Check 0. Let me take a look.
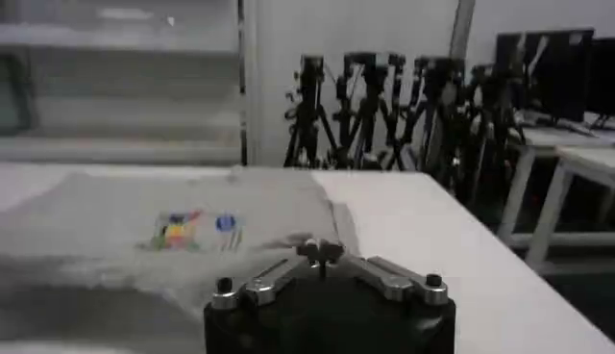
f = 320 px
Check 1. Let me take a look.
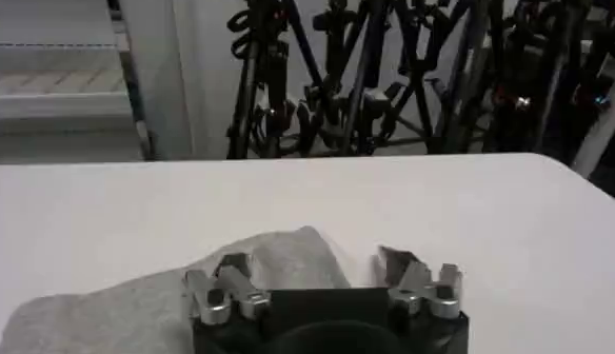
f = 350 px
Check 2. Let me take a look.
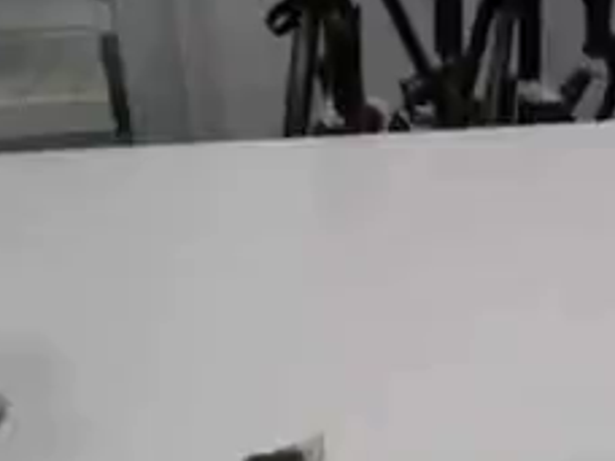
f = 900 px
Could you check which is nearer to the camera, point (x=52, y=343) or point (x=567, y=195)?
In this photo, of point (x=52, y=343) and point (x=567, y=195), the one closer to the camera is point (x=52, y=343).
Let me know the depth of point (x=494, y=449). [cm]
Relative to the camera, point (x=494, y=449) sits at a depth of 33.2 centimeters.
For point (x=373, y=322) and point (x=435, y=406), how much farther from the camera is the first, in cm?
Relative to the camera, point (x=373, y=322) is deeper than point (x=435, y=406) by 6.9 centimeters.
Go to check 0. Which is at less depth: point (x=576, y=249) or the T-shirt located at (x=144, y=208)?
From the camera's viewpoint, the closer of point (x=576, y=249) and the T-shirt located at (x=144, y=208) is the T-shirt located at (x=144, y=208).
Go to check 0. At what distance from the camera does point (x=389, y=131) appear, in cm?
Relative to the camera, point (x=389, y=131) sits at a depth of 142.0 centimeters.
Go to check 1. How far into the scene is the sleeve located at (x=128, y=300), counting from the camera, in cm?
From the lens, the sleeve located at (x=128, y=300) is about 18.2 centimeters away.
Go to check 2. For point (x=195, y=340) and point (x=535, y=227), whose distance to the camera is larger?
Checking point (x=195, y=340) against point (x=535, y=227), the farther from the camera turns out to be point (x=535, y=227).
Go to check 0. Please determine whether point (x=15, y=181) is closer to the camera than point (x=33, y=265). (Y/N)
N
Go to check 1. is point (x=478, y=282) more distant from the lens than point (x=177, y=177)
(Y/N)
N
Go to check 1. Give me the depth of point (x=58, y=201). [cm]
The camera depth at point (x=58, y=201) is 24.7 centimeters.
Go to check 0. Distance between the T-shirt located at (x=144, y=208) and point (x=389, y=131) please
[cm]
The distance from the T-shirt located at (x=144, y=208) to point (x=389, y=131) is 110.1 centimeters.
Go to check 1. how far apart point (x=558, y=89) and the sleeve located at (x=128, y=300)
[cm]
The actual distance between point (x=558, y=89) and the sleeve located at (x=128, y=300) is close to 110.4 centimeters.
